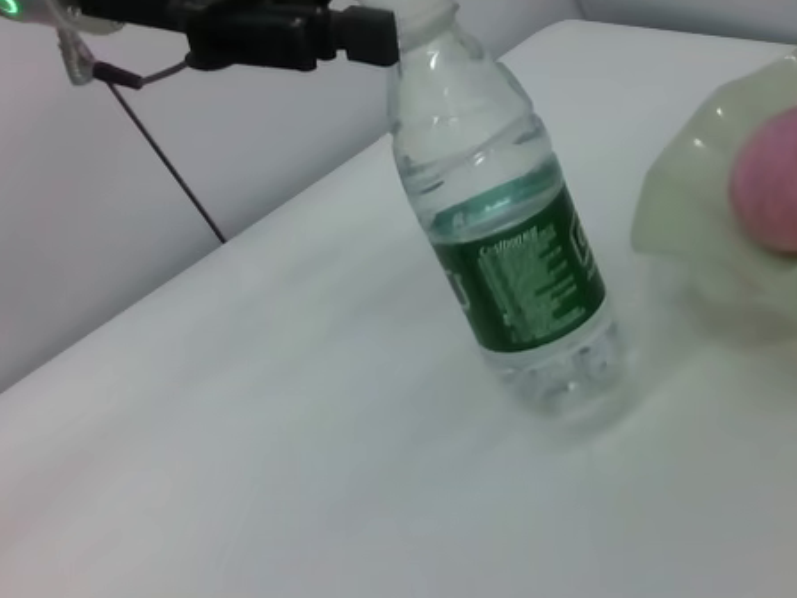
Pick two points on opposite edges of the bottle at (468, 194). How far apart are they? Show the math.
Real size ≈ 5.9 cm
Edge pixels: (417, 215), (556, 160)
Apparent size = √((556 − 417)² + (215 − 160)²) = 149 px
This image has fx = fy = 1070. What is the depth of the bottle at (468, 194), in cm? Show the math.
Depth = focal length × real size ÷ apparent size = 1070 × 5.9 ÷ 149 = 42.4 cm
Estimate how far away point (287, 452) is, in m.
0.56
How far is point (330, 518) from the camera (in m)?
0.50
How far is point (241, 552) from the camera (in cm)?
51.2
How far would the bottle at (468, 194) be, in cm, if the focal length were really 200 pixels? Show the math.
Depth = focal length × real size ÷ apparent size = 200 × 5.9 ÷ 149 = 7.9 cm
